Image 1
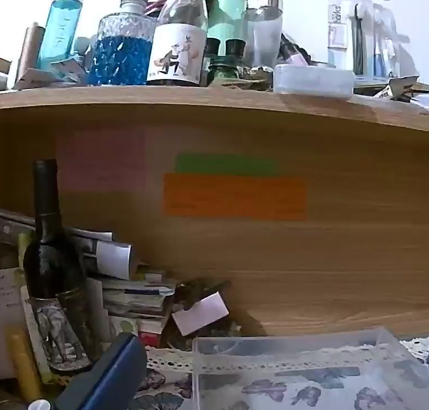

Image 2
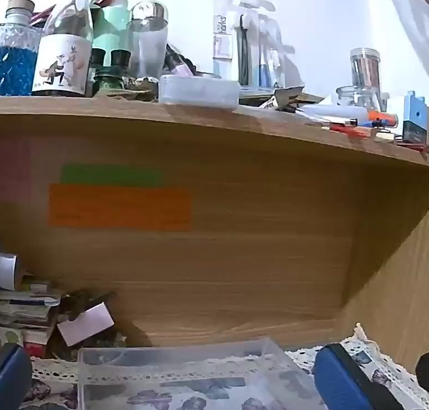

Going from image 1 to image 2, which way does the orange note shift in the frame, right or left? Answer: left
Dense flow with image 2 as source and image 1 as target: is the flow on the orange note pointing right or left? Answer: right
